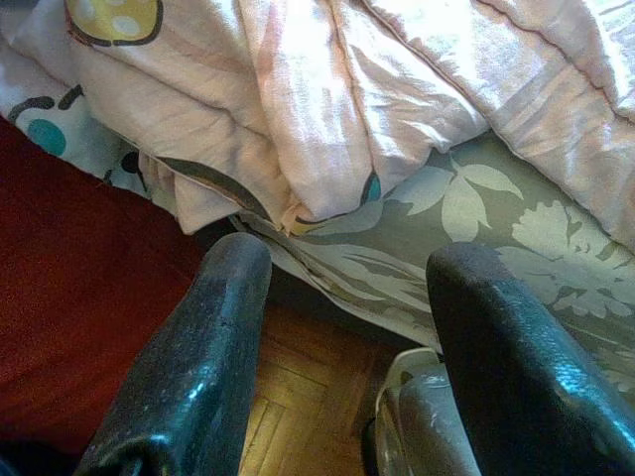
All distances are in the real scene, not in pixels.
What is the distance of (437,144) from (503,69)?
0.174 ft

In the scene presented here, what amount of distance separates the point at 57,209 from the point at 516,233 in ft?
1.29

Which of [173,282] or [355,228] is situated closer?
[355,228]

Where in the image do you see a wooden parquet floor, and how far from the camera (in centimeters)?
(299, 398), 57.0 centimeters

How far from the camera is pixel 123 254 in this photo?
45.2cm

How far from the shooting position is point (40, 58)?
0.26m

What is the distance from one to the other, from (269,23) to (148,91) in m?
0.08

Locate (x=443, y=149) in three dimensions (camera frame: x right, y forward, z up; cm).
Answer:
(7.0, 22.0, 4.9)

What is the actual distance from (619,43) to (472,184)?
0.10m

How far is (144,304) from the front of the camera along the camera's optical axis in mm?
498

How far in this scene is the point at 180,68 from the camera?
0.23 metres

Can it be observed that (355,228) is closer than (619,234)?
No

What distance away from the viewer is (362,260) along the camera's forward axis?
12.41 inches

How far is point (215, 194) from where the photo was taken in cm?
25.8

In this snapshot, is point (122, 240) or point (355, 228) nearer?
point (355, 228)

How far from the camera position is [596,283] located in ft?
0.81

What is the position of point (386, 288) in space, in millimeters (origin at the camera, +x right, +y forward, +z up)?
(58, 336, -43)

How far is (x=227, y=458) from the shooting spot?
62 mm
